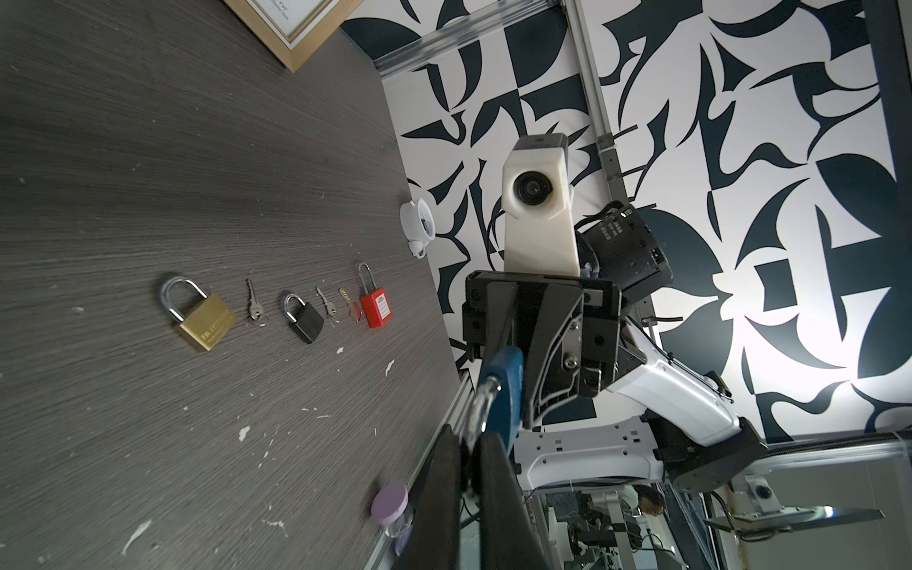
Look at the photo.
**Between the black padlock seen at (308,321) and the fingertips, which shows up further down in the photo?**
the fingertips

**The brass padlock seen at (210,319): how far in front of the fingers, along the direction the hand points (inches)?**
about 5.6 in

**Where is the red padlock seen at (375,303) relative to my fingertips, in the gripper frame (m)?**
0.125 m to the left; 0.150 m down; 0.325 m forward

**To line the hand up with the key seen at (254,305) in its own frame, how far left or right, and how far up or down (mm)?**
190 mm to the left; 67 mm down

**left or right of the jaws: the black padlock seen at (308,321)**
left

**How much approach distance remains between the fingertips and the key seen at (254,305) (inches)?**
about 7.4 in

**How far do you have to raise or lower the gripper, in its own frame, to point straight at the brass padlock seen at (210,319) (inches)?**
2.0 in down

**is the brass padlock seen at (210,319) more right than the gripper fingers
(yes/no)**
no

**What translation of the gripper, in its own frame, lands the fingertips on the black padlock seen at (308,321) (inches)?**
6.4 in to the left; 4.2 in down; 8.6 in forward

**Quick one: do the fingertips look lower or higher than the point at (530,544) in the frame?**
higher

